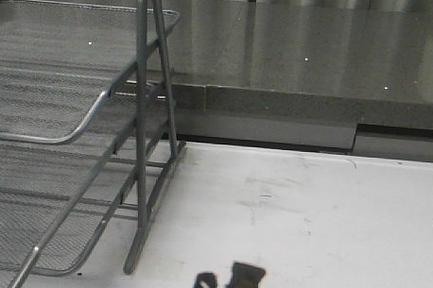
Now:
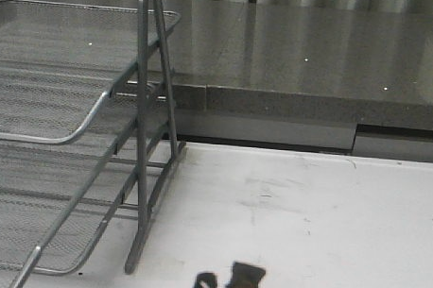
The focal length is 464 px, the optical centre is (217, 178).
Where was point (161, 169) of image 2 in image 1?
[160, 169]
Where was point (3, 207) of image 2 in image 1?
[2, 207]
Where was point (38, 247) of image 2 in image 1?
[36, 248]
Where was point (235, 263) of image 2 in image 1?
[235, 264]
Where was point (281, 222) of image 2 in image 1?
[281, 222]
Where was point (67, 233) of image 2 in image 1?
[66, 233]
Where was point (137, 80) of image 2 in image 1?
[136, 80]
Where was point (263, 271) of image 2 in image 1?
[263, 271]
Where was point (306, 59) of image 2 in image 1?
[306, 59]
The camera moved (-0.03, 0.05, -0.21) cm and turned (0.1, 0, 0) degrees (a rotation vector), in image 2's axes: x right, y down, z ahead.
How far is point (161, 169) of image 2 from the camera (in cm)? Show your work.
Same point in image 1: (160, 169)
Lens distortion: small
Without the rotation = (160, 169) rotated by (-0.1, 0, 0) degrees = (160, 170)
Shift in x = 160 - 161 = -1 px, too small to triangulate
Depth ~ 63.1 cm
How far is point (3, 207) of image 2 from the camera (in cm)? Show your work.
Same point in image 1: (2, 207)
Lens distortion: small
Without the rotation = (2, 207) rotated by (-0.1, 0, 0) degrees = (2, 208)
Shift in x = 2 - 3 = -1 px, too small to triangulate
Depth ~ 55.2 cm
